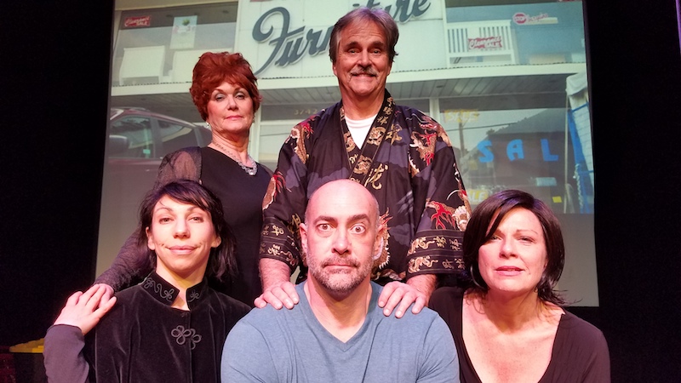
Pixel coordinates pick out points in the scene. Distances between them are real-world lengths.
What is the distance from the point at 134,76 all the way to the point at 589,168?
9.42 feet

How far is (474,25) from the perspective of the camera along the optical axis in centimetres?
314

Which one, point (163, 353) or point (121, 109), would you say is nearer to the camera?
point (163, 353)

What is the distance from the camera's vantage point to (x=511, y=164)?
3.05 metres

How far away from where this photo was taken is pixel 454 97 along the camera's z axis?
10.3ft

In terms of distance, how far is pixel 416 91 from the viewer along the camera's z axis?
3.19m

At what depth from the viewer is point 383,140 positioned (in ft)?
5.43

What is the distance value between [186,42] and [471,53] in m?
1.80

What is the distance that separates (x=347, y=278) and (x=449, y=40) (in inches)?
92.2

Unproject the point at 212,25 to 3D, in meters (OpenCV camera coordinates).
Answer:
(-0.82, -1.06, 3.36)

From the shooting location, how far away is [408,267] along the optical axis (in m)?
1.55

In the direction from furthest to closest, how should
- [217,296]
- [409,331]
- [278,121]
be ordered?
[278,121] → [217,296] → [409,331]

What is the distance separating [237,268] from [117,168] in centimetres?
209

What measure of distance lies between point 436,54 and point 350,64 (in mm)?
1687

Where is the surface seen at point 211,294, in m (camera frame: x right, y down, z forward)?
(-0.36, 0.29, 1.48)

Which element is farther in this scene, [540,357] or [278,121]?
[278,121]

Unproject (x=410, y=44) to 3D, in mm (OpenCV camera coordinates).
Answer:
(426, -892, 3176)

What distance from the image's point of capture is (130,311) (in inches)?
53.8

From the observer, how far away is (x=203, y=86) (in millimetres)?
1886

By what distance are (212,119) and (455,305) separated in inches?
42.8

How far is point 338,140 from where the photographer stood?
1676 mm

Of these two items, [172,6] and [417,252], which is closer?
[417,252]

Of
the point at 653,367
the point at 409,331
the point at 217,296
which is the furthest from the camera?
the point at 653,367
